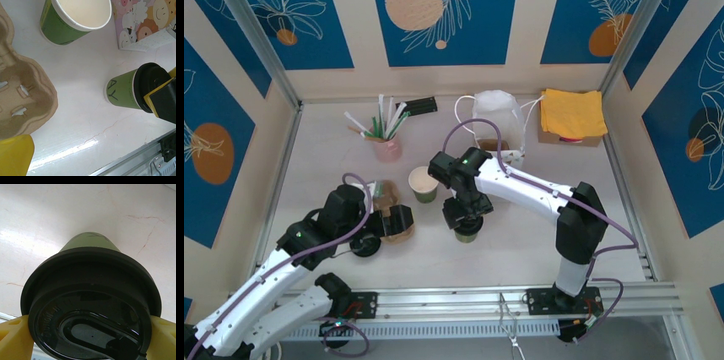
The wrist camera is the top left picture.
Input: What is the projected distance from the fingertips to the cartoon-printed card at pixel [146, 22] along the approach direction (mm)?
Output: approx. 253 millimetres
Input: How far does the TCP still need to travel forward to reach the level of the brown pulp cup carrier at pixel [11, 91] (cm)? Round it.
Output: approx. 12 centimetres
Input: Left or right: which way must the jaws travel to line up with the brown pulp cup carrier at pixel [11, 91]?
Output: left
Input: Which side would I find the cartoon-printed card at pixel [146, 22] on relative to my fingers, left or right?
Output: right
